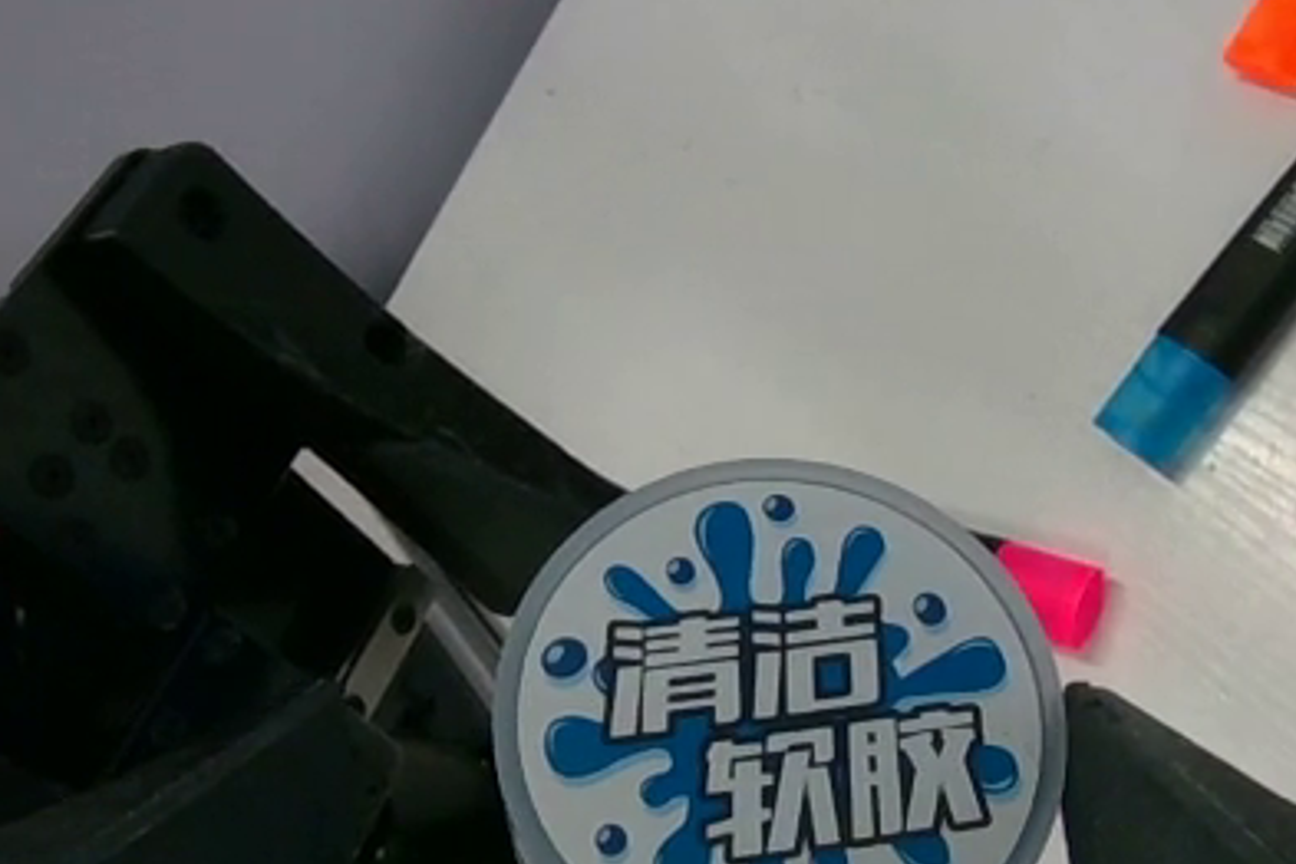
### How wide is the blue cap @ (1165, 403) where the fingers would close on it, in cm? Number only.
2.7

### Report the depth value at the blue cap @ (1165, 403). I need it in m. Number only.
0.366

